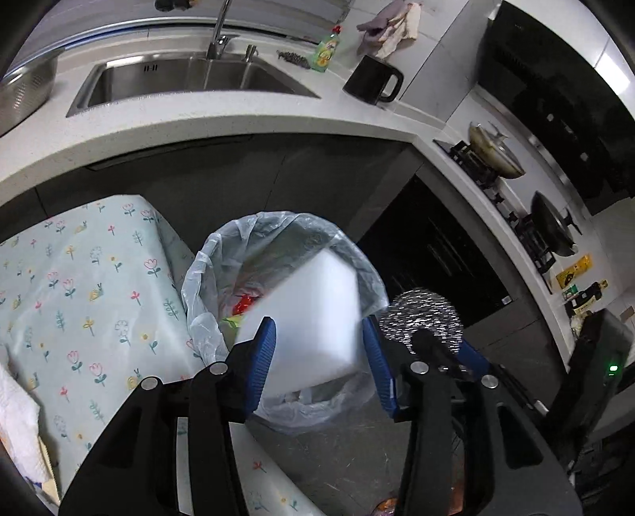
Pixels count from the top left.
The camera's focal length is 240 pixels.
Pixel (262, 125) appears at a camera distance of 0.377 m.
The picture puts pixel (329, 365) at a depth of 0.105 m.
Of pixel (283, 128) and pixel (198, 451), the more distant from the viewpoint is pixel (283, 128).
